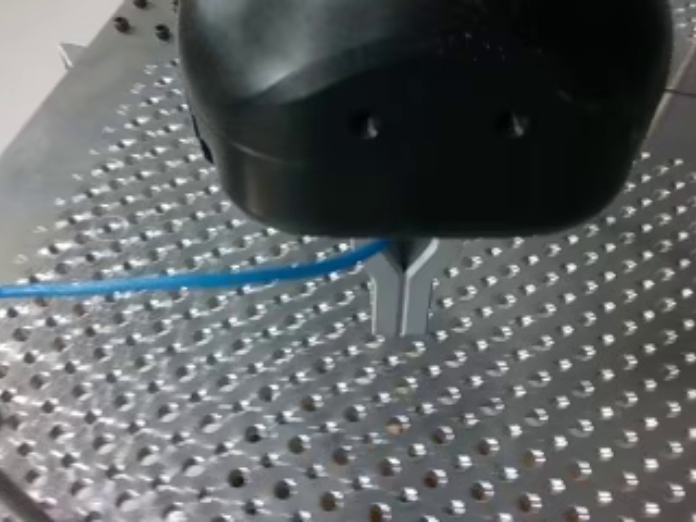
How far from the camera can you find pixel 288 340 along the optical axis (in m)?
0.314

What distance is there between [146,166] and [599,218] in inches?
10.15

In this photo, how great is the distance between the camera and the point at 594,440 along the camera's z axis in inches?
11.54

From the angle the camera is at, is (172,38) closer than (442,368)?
No

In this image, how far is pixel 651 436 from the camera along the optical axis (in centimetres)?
29.5

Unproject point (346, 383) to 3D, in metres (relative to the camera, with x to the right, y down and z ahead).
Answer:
(-0.001, 0.057, 0.303)

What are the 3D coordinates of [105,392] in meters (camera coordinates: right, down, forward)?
(-0.108, 0.058, 0.293)

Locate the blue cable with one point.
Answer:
(151, 286)

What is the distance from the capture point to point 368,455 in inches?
11.13

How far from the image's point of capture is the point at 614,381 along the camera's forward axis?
311 millimetres

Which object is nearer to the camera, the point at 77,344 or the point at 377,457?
the point at 377,457

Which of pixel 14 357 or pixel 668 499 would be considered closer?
pixel 668 499

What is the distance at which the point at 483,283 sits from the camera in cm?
34.5

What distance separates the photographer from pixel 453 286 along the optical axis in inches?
13.35

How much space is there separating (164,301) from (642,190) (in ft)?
0.908

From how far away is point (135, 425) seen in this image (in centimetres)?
28.7

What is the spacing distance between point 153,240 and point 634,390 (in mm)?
249

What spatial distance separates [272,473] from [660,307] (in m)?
0.213
